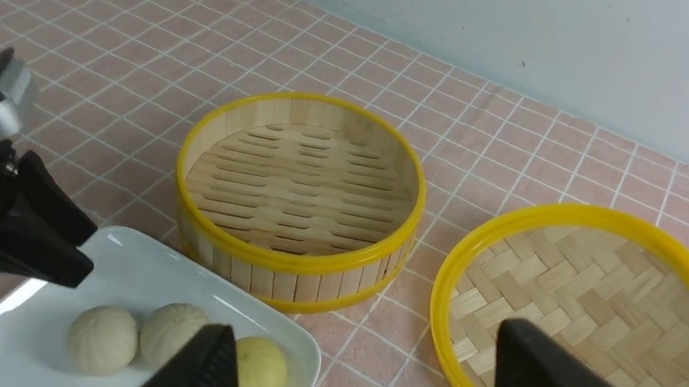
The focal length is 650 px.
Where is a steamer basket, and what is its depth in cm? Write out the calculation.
Position in the image: (301, 185)
Edges: (189, 132), (406, 258)
Span in pixels = sqrt((406 - 189)^2 + (258 - 132)^2) = 251 px
Actual span: about 23.0 cm
Depth = focal length * actual span / span in pixels = 650 * 23.0 / 251 = 59.6 cm
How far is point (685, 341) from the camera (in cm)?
50.4
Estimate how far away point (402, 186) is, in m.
0.626
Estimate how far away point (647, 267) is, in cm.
55.0
